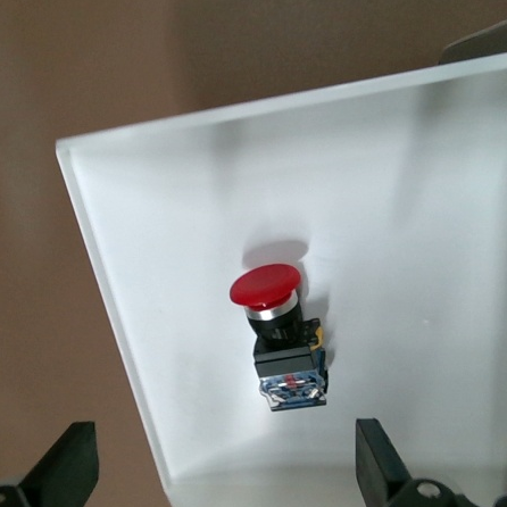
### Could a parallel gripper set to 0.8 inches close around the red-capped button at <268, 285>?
No.

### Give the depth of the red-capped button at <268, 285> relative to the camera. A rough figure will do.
Estimated at 22 centimetres.

